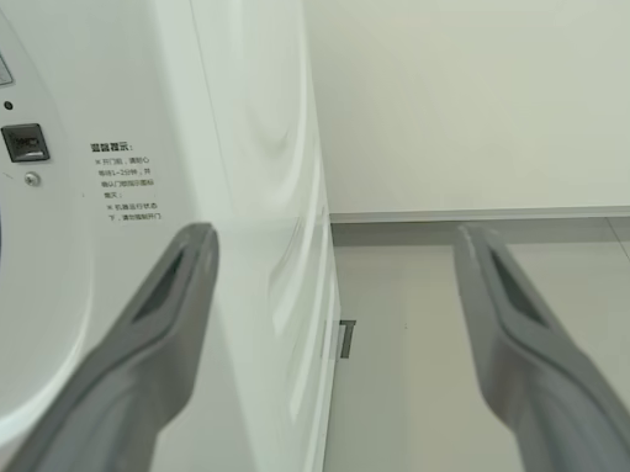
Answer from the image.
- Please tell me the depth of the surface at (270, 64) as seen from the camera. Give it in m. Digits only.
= 0.492
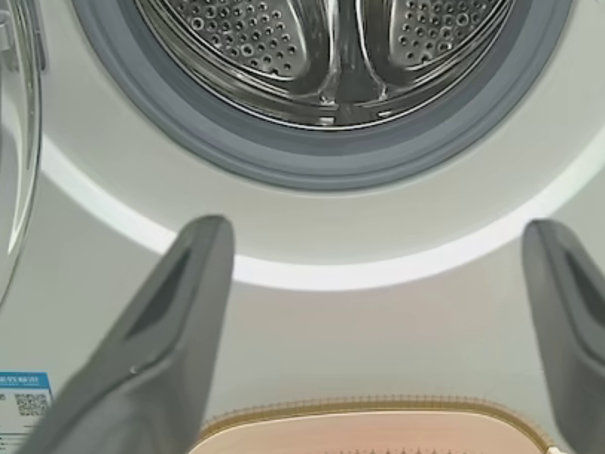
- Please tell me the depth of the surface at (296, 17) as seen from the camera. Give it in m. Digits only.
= 0.538
